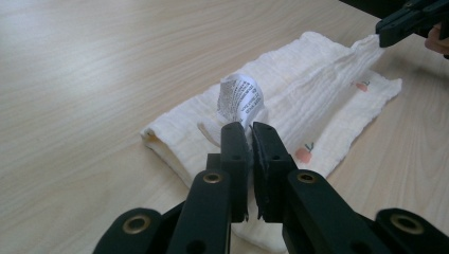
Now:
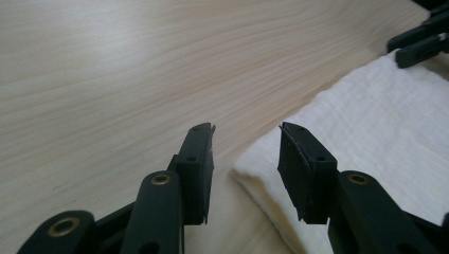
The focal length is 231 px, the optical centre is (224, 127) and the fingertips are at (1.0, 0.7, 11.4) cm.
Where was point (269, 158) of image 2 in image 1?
[175, 125]
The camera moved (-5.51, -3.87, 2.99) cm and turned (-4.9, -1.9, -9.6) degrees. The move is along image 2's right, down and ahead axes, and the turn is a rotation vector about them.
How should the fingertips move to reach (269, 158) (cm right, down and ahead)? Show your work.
Same point in image 1: (175, 125)
Lens distortion: small
With the camera's turn undone = (175, 125) rotated by (4.9, 1.9, 9.6) degrees = (185, 98)
Disparity in x = 185 − 269 = -84 px
Pixels from centre = 185 − 224 = -39 px
Depth = (focal length × move right − pixels from centre × move ahead) / disparity = (231 × (-5.51) − (-39) × 2.99) / (-84) = (-1272.81 − (-116.61)) / (-84) = -1156.2 / (-84) = 13.8 cm
Right of the camera = (x − centre x) × depth / focal length = (269 − 224) × 13.8 / 231 = 2.7 cm
Down from the camera = (y − centre y) × depth / focal length = (158 − 127) × 13.8 / 231 = 1.9 cm
From the fingertips = (right, down, depth) − fingertips = (2.7, 1.9, 13.8) − (1.0, 0.7, 11.4) = (1.7, 1.2, 2.4) cm
Between the fingers? no
